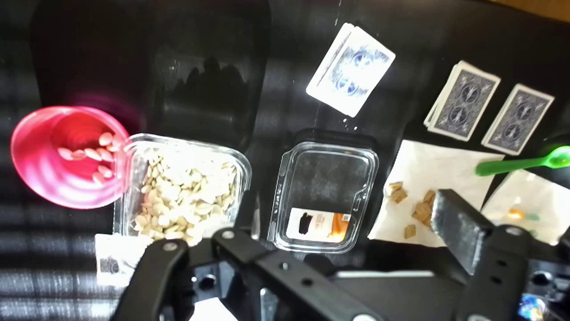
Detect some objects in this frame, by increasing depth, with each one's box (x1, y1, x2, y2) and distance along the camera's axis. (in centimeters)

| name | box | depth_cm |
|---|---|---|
| clear plastic container | [113, 134, 252, 236] | 35.9 |
| pink plastic cup | [11, 106, 129, 209] | 37.4 |
| playing card deck | [306, 23, 395, 117] | 39.7 |
| playing card deck | [424, 61, 501, 141] | 43.4 |
| playing card deck | [481, 84, 554, 156] | 44.2 |
| green plastic spoon | [475, 146, 570, 176] | 44.7 |
| clear plastic container | [268, 142, 378, 253] | 45.5 |
| white paper napkin | [368, 140, 504, 247] | 45.8 |
| brown cereal square | [404, 224, 416, 239] | 49.9 |
| white paper napkin | [482, 170, 570, 244] | 51.1 |

